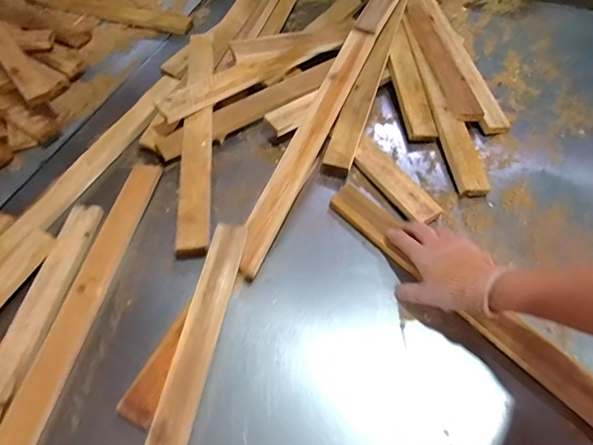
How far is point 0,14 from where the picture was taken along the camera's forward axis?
108.4 centimetres

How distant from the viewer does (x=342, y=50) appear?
0.784 metres

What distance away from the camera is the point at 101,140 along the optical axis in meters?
0.793

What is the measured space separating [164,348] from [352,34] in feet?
2.168

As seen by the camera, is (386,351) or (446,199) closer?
(386,351)

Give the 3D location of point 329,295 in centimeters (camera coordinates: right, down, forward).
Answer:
(5.1, 11.4, 62.8)

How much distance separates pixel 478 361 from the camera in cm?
56.8

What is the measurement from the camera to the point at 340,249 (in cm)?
65.2

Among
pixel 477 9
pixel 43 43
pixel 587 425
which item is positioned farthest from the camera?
pixel 477 9

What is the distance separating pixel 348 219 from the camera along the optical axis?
0.690 m

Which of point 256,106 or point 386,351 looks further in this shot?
point 256,106

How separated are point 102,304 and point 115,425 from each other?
0.175 metres

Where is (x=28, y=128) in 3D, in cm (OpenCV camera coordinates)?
(-54.0, -19.1, 81.6)

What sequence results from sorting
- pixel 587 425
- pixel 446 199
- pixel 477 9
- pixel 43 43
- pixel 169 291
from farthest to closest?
pixel 477 9 > pixel 43 43 > pixel 446 199 > pixel 169 291 > pixel 587 425

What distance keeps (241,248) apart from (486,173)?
1.518 ft

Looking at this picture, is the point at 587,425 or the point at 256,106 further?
the point at 256,106

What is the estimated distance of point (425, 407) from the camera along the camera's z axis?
0.536 m

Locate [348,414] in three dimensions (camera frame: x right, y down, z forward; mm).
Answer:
(69, 256, 538)

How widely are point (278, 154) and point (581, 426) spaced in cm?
61.5

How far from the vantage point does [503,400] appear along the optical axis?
1.757 ft

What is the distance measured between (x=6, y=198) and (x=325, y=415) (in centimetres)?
69.3

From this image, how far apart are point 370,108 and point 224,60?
348 millimetres

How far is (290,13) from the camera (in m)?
1.040
